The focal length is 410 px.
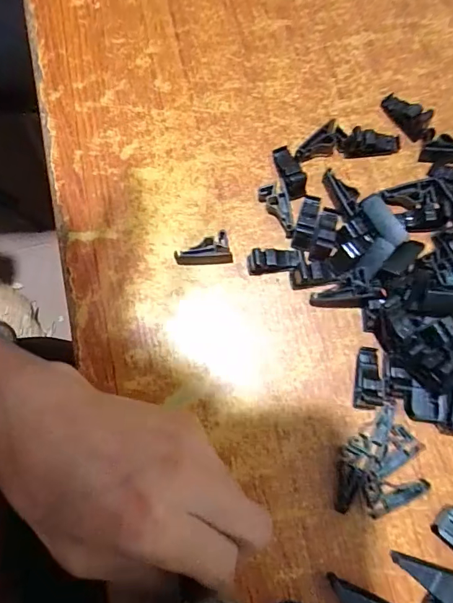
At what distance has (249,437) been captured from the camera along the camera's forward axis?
20.5cm

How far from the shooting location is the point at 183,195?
0.759 feet

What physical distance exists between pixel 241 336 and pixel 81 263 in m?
0.10

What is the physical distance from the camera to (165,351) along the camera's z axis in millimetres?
214

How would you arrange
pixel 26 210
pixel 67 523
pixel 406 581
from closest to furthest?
pixel 67 523, pixel 406 581, pixel 26 210

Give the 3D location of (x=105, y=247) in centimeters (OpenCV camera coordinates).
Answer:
(-6.8, -3.0, 22.7)

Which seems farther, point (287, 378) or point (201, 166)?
point (201, 166)

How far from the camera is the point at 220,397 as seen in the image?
0.686ft

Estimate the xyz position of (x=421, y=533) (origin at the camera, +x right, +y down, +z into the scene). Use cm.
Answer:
(9.3, 11.0, 19.2)

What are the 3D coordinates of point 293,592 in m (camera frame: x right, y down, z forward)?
(0.031, 0.136, 0.189)

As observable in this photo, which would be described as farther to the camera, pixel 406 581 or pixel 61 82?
pixel 61 82

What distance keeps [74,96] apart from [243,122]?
104 millimetres

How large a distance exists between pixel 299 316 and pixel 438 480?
10.3 centimetres

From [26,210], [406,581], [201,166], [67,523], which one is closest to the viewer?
[67,523]

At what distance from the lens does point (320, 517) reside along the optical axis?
0.20 meters

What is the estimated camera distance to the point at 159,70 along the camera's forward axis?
24.7 centimetres

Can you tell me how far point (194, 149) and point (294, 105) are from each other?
0.214 feet

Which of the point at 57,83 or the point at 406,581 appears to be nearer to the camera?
the point at 406,581

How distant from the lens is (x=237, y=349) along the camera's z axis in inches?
8.43

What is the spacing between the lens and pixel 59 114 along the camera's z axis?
9.63 inches

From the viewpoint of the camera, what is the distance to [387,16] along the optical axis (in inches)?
9.81

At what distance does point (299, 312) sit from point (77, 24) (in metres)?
0.23

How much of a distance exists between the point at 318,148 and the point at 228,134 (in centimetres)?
5.3
